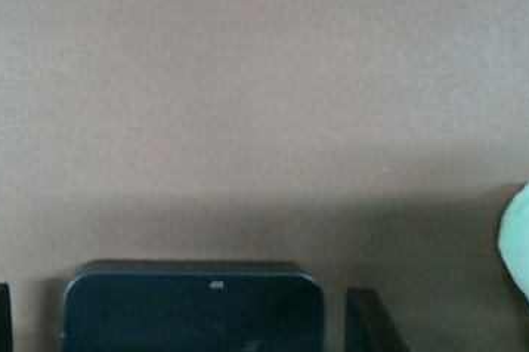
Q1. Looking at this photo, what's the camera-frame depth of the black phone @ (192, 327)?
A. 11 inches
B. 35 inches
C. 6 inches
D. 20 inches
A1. C

